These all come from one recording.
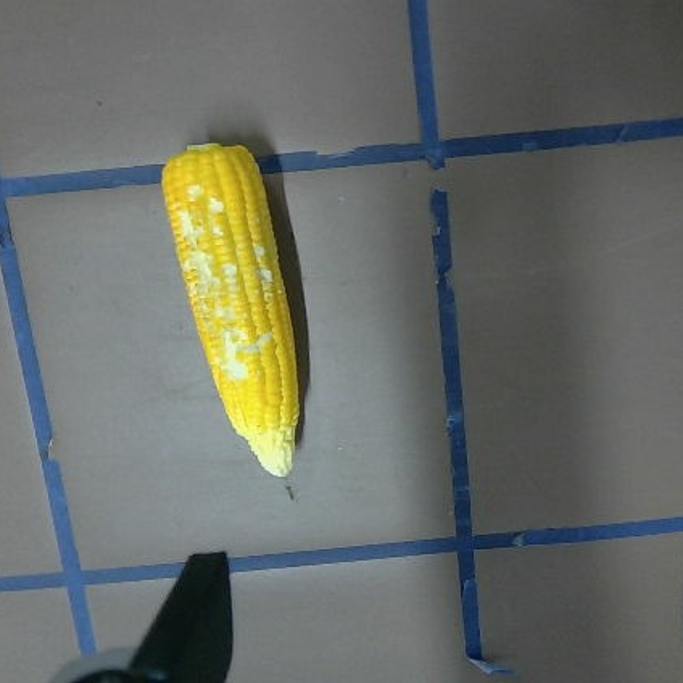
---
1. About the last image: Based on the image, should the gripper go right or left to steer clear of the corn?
right
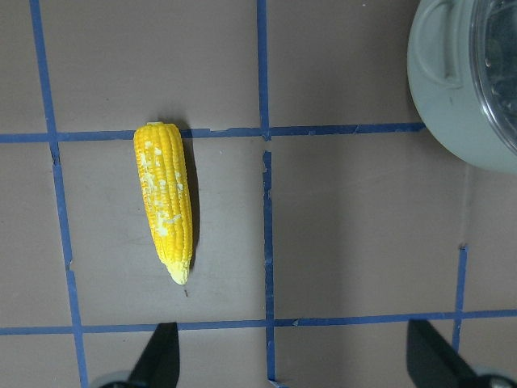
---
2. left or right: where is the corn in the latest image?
left
